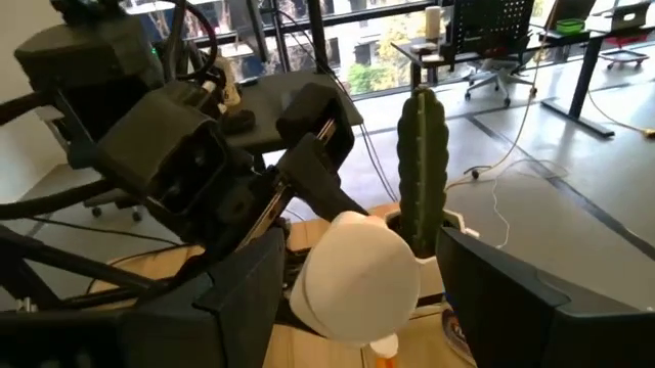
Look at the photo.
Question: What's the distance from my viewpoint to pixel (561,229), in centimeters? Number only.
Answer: 179.9

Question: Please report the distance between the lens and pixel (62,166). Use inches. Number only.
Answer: 128.6

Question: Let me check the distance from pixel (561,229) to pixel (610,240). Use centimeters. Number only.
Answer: 21.4

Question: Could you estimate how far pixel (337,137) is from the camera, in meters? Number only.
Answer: 0.233

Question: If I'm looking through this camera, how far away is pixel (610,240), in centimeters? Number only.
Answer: 168.6

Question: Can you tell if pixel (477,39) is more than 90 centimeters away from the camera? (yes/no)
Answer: yes

